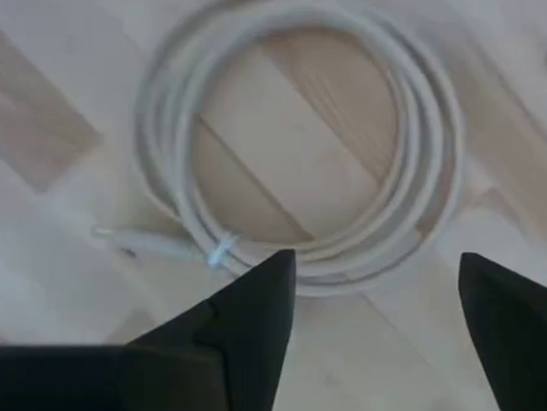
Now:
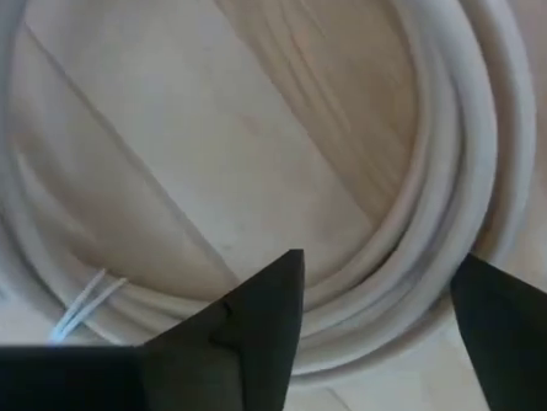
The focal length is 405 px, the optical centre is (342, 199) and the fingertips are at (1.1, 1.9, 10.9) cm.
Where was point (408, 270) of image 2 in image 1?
[397, 209]
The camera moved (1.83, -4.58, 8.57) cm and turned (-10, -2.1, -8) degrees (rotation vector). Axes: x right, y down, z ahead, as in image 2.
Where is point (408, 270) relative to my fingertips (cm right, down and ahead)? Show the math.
Same point in image 1: (397, 209)
Lens distortion: small
Corrected for the turn = (397, 209) rotated by (10, 2.1, 8) degrees = (416, 147)
Parallax in y = 147 - 270 = -123 px
Pixels from centre = 147 - 199 = -52 px
Depth = (focal length × move down - pixels from centre × move ahead) / parallax = (405 × (-4.58) - (-52) × 8.57) / (-123) = (-1854.9 - (-445.64)) / (-123) = -1409.26 / (-123) = 11.5 cm
Right of the camera = (x - centre x) × depth / focal length = (408 - 342) × 11.5 / 405 = 1.9 cm
Down from the camera = (y - centre y) × depth / focal length = (270 - 199) × 11.5 / 405 = 2.0 cm
From the fingertips = (right, down, depth) - fingertips = (1.9, 2.0, 11.5) - (1.1, 1.9, 10.9) = (0.8, 0.1, 0.6) cm
Would closing now pinch that exact spot? yes
